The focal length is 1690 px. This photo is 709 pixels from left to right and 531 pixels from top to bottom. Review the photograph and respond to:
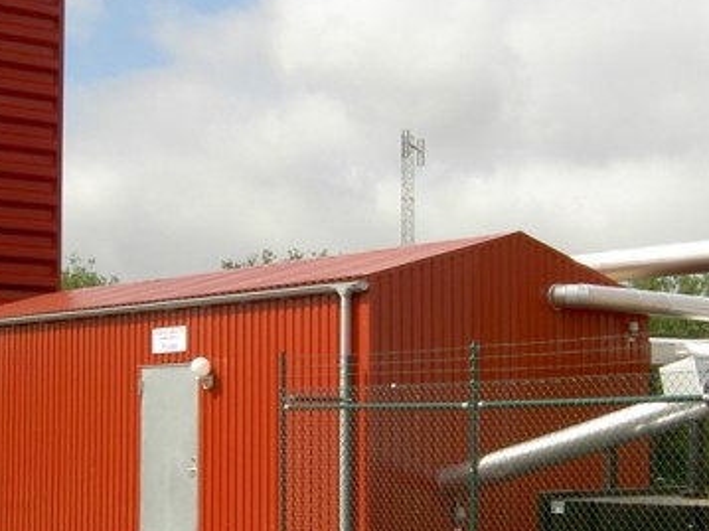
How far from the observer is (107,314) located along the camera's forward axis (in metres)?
18.1

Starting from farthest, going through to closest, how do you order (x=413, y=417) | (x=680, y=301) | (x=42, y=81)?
(x=42, y=81) > (x=680, y=301) > (x=413, y=417)

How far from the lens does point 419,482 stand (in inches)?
587

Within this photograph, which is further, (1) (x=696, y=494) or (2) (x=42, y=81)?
(2) (x=42, y=81)

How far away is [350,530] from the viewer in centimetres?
1462

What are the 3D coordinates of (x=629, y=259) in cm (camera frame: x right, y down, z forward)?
(364, -8, 2232)

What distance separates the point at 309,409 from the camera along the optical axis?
1475 centimetres

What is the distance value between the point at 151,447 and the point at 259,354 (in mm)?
1981

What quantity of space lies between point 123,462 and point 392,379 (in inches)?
157

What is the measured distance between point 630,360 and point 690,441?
431cm

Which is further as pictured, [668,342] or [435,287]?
[668,342]

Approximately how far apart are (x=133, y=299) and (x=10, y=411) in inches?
104

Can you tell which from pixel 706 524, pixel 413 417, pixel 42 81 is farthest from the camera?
pixel 42 81

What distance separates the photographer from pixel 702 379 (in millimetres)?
12048

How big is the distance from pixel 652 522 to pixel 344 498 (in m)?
3.64

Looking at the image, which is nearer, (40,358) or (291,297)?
(291,297)

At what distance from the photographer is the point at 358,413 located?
14.8 m

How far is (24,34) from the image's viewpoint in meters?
23.6

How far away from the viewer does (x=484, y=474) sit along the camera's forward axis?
14.8 metres

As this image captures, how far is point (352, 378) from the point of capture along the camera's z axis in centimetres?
1492

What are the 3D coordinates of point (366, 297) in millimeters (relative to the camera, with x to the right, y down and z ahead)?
(105, 279, 14914)

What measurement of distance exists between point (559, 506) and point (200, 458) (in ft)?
16.2

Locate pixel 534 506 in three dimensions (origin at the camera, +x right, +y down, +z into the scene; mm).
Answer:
(1680, 2253, 15763)
